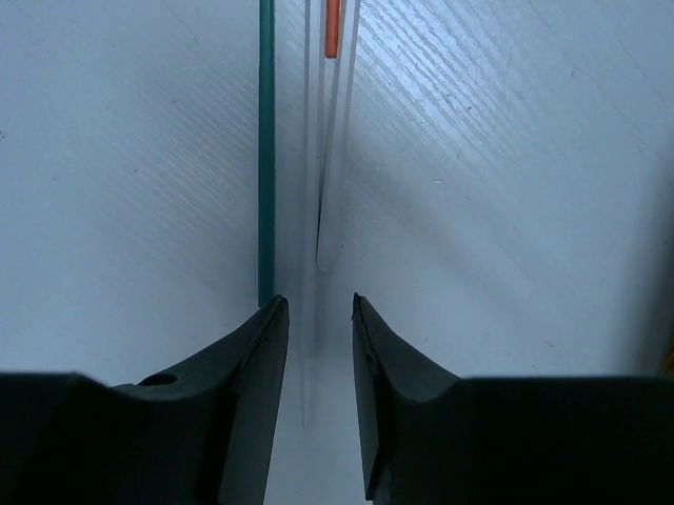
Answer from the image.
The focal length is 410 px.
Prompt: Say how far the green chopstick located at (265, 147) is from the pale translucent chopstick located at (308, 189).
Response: 24 mm

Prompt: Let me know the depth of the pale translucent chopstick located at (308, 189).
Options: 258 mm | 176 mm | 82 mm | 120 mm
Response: 176 mm

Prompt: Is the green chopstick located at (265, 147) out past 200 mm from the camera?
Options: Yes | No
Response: No

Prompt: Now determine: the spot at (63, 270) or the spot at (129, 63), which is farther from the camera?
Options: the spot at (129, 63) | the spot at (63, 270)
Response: the spot at (63, 270)

